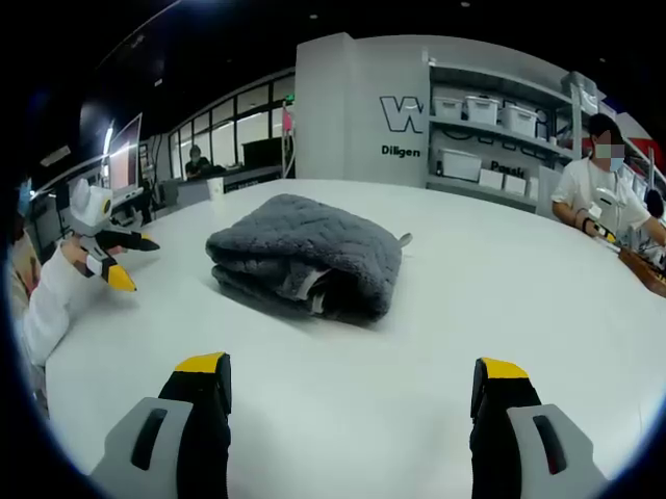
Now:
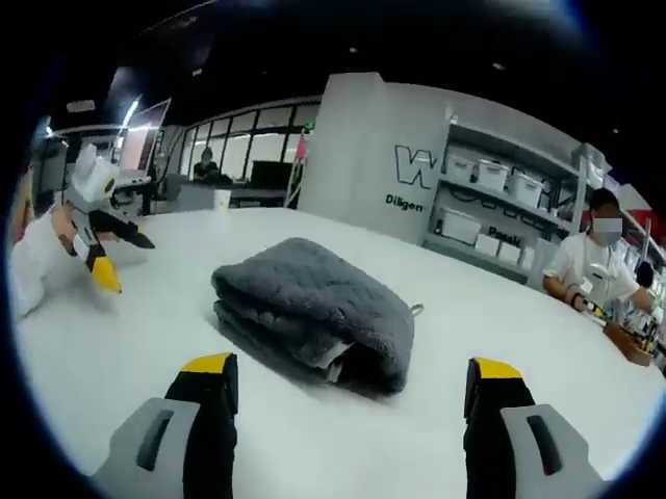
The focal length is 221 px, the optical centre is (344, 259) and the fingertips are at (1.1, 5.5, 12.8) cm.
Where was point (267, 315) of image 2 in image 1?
[251, 263]
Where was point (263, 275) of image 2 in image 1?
[245, 231]
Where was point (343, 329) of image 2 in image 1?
[313, 256]
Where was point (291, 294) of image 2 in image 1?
[267, 239]
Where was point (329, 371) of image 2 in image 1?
[311, 302]
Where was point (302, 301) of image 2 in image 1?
[275, 242]
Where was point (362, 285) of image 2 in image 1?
[336, 219]
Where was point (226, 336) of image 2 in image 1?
[227, 296]
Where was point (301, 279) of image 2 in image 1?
[277, 225]
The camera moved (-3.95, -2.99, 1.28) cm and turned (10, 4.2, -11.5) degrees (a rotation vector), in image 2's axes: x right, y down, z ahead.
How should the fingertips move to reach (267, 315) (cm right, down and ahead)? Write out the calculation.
Same point in image 1: (251, 263)
Lens distortion: small
Corrected for the turn = (251, 263) rotated by (-10, -4.2, 11.5) degrees = (227, 281)
Shift in x = 227 - 267 = -40 px
Pixels from centre = 227 - 344 = -117 px
Depth = (focal length × move right - pixels from centre × move ahead) / shift = (221 × (-3.95) - (-117) × 1.28) / (-40) = (-872.95 - (-149.76)) / (-40) = -723.19 / (-40) = 18.1 cm
Right of the camera ≈ -6.7 cm
Down from the camera ≈ 5.0 cm
From the fingertips = (right, down, depth) - fingertips = (-6.7, 5.0, 18.1) - (1.1, 5.5, 12.8) = (-7.8, -0.5, 5.3) cm
Would closing now pinch that exact spot? no
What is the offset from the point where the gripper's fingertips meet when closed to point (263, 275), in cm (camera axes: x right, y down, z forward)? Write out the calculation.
Same point in image 1: (245, 231)
Lens distortion: too large to triangulate
Depth by eye ≈ 19.5 cm
Right of the camera ≈ -7.5 cm
Down from the camera ≈ 1.5 cm
From the fingertips = (right, down, depth) - fingertips = (-7.5, 1.5, 19.5) - (1.1, 5.5, 12.8) = (-8.6, -4.0, 6.7) cm
Would closing now pinch that exact spot? no
